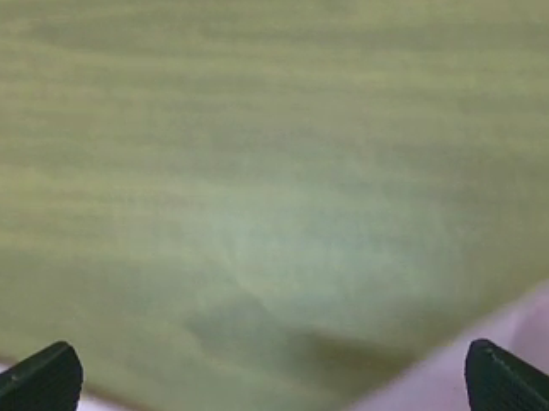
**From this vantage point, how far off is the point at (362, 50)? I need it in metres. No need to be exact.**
I'd estimate 0.20 metres.

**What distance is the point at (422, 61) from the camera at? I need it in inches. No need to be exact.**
Roughly 8 inches.

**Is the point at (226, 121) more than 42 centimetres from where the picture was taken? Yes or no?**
No

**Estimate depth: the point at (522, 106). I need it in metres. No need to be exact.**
Its depth is about 0.18 metres.

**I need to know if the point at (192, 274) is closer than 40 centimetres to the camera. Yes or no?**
Yes

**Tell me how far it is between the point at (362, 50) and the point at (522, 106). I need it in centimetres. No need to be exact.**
I'd say 5 centimetres.

